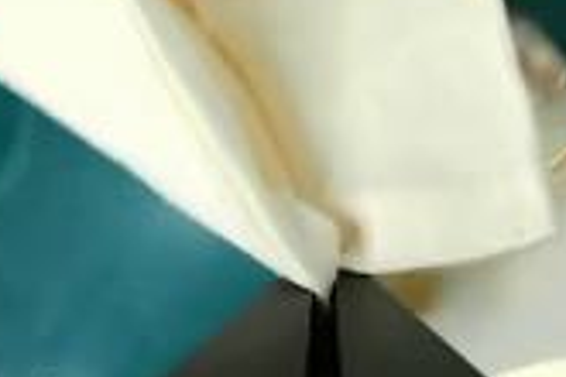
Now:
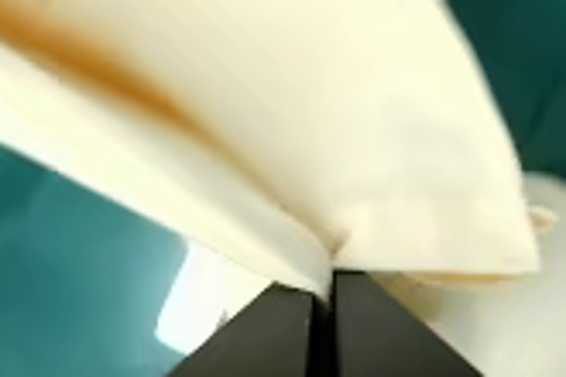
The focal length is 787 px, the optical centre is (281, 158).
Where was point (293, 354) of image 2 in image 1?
on the gripper
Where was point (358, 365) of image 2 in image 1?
on the gripper
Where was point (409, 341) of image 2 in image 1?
on the gripper
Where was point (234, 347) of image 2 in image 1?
on the gripper
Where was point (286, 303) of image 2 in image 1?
on the gripper
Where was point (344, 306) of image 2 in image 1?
on the gripper
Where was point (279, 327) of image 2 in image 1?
on the gripper
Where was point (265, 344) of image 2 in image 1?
on the gripper
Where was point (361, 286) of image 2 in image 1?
on the gripper
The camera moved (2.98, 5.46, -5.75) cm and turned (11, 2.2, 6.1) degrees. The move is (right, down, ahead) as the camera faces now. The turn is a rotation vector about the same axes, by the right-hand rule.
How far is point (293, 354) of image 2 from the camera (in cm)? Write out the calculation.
Same point in image 1: it moves with the camera, so can't triangulate
Depth ≈ 11.9 cm
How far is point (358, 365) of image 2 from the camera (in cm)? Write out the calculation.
Same point in image 1: it moves with the camera, so can't triangulate
Depth ≈ 11.6 cm
